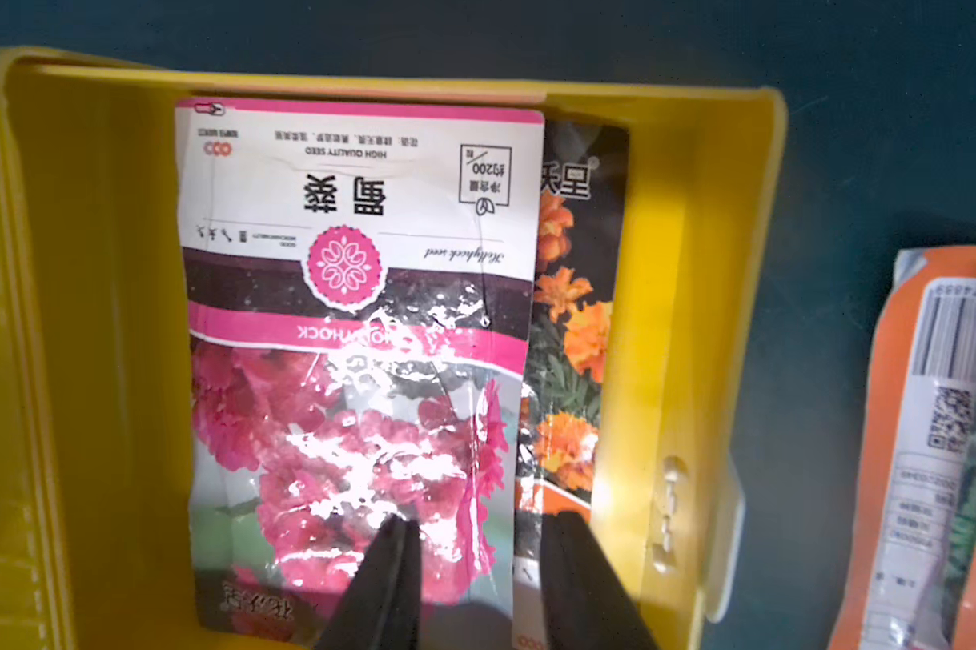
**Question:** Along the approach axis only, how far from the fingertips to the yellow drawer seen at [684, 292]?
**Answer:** About 0.065 m along the axis.

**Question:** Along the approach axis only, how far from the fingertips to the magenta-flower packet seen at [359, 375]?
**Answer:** About 0.063 m along the axis.

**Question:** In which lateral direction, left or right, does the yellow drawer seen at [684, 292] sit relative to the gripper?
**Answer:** right

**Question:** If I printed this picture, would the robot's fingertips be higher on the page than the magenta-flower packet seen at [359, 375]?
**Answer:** No.

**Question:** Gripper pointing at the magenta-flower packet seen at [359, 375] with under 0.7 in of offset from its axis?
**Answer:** no

